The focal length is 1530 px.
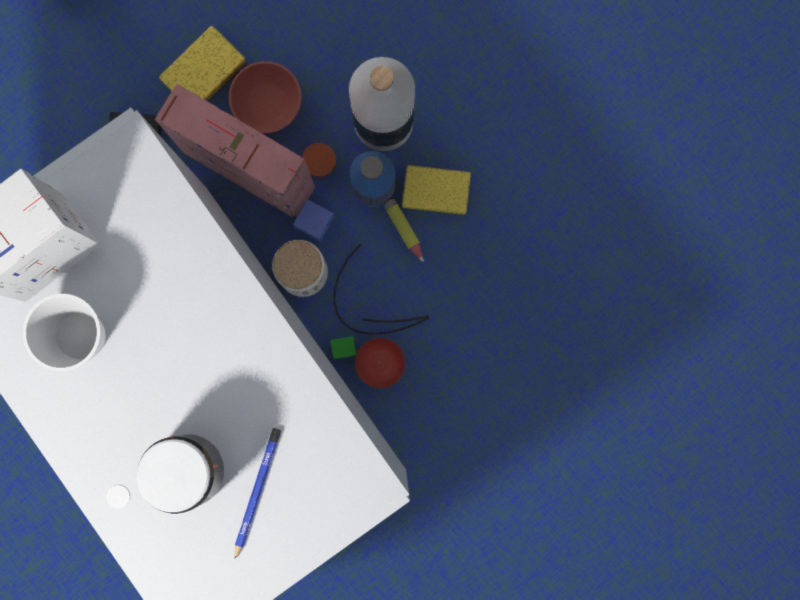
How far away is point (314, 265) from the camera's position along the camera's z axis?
2111 millimetres

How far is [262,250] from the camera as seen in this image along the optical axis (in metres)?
2.246

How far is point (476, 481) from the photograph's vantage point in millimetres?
2224

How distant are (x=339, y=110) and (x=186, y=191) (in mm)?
652

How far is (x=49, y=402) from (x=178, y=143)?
0.614 meters

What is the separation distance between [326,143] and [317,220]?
5.03 inches

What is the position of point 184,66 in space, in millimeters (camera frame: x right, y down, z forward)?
(-315, -342, 2234)

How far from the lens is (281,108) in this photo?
2256 millimetres

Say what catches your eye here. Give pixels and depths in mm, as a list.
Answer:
- cube [313, 220]: 2205 mm

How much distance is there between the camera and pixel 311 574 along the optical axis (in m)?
2.215

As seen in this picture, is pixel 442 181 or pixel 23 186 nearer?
pixel 23 186

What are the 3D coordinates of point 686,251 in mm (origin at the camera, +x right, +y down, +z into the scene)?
(422, -71, 2247)

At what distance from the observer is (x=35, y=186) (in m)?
1.466

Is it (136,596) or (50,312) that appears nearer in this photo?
(50,312)

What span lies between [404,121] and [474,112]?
0.209m

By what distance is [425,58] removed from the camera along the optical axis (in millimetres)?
2265

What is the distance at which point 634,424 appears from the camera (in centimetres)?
223.0

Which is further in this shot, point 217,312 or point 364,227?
point 364,227
